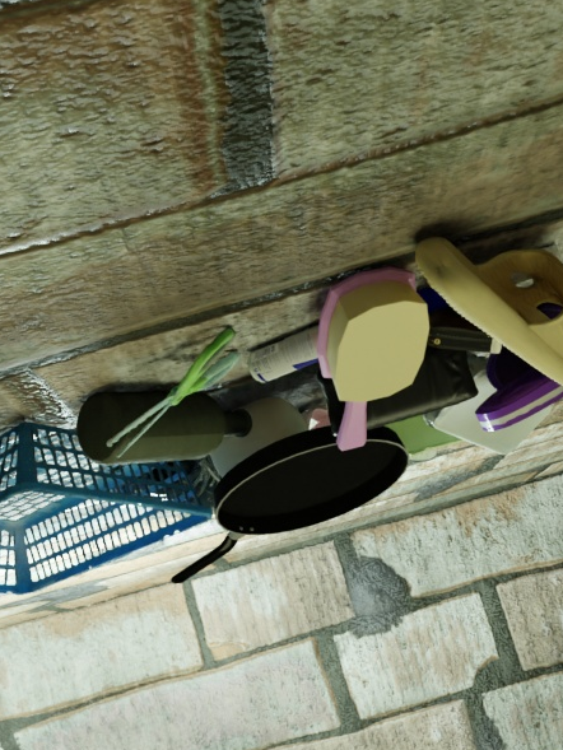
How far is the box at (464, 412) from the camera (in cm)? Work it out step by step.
Edge pixels: (469, 357), (545, 419)
Actual size across the view ~ 11.1 cm
Apparent size = sqrt((545 - 469)**2 + (419 - 357)**2) = 98 px
Focal length ~ 1170 px
Depth = focal length * actual size / apparent size = 1170 * 11.1 / 98 = 132.5 cm
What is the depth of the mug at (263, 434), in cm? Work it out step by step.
Edge pixels: (208, 460), (296, 409)
Actual size across the view ~ 11.8 cm
Apparent size = sqrt((296 - 208)**2 + (460 - 409)**2) = 102 px
Depth = focal length * actual size / apparent size = 1170 * 11.8 / 102 = 135.4 cm
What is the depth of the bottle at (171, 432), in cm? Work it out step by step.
Edge pixels: (76, 428), (250, 420)
Actual size across the view ~ 17.9 cm
Apparent size = sqrt((250 - 76)**2 + (428 - 420)**2) = 174 px
Depth = focal length * actual size / apparent size = 1170 * 17.9 / 174 = 120.4 cm
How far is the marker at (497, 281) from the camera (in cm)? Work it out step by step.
Edge pixels: (417, 273), (562, 292)
Actual size across the view ~ 14.9 cm
Apparent size = sqrt((562 - 417)**2 + (292 - 273)**2) = 146 px
Depth = focal length * actual size / apparent size = 1170 * 14.9 / 146 = 119.4 cm
